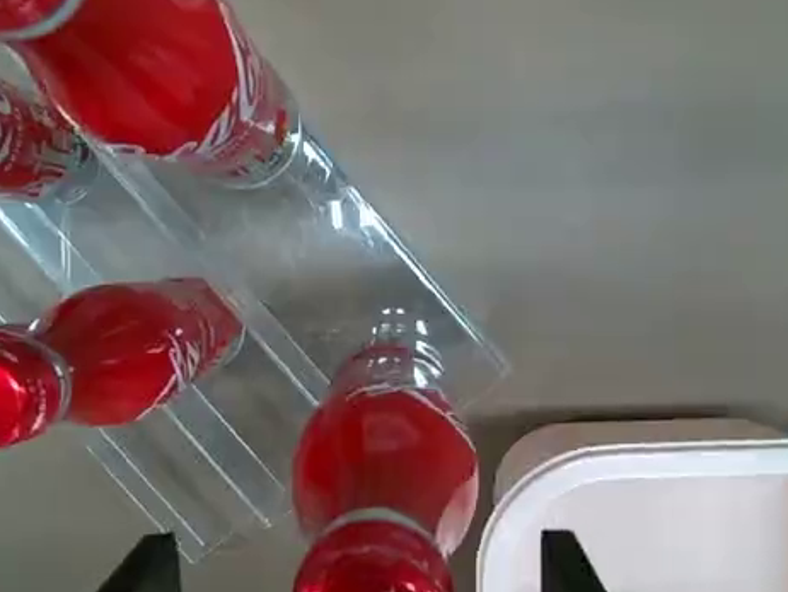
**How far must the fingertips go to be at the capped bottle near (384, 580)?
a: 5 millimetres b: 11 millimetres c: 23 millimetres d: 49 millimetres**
d

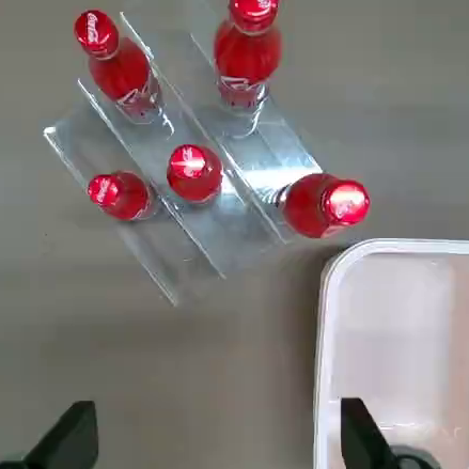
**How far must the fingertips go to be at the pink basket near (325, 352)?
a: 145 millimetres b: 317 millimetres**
b

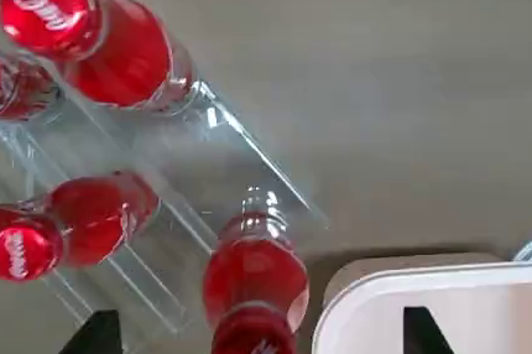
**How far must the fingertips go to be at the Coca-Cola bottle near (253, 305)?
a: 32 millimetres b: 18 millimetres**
b

